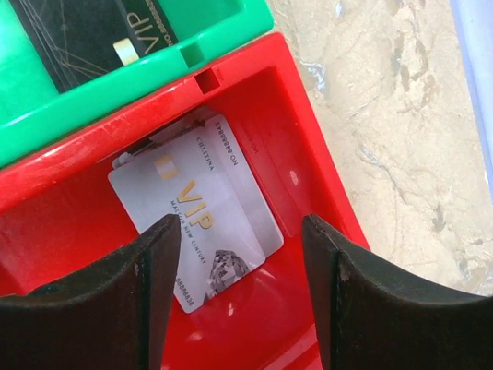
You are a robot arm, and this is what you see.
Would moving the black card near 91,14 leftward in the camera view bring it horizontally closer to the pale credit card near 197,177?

No.

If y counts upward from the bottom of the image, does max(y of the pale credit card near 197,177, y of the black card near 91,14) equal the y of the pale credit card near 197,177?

No.

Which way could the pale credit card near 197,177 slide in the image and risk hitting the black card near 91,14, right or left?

Left.

